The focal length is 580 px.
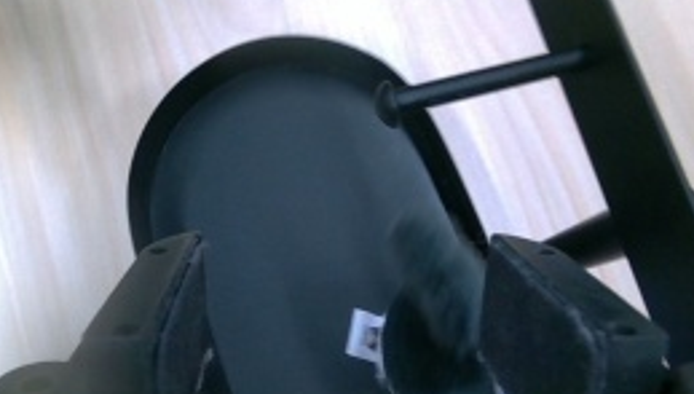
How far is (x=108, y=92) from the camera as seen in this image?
312 mm

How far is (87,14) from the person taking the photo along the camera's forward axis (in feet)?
1.06

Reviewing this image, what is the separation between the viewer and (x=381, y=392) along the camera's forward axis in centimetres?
27.5

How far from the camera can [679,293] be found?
103 millimetres

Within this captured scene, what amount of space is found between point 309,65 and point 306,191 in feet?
0.21

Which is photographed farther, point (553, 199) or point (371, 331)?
point (553, 199)

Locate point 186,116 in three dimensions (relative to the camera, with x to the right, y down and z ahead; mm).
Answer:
(-85, -42, 305)

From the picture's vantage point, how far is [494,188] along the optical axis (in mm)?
303

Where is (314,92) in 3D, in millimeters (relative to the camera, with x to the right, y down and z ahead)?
(-18, -54, 310)

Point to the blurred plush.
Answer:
(430, 349)

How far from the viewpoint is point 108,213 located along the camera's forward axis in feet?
0.97

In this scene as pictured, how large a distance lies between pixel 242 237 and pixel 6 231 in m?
0.13

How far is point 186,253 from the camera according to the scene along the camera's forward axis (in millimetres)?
92

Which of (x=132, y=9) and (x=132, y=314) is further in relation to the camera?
(x=132, y=9)

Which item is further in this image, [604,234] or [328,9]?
[328,9]

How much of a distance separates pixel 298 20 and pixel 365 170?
93 mm

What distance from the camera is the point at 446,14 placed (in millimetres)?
327

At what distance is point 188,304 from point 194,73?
0.23 metres
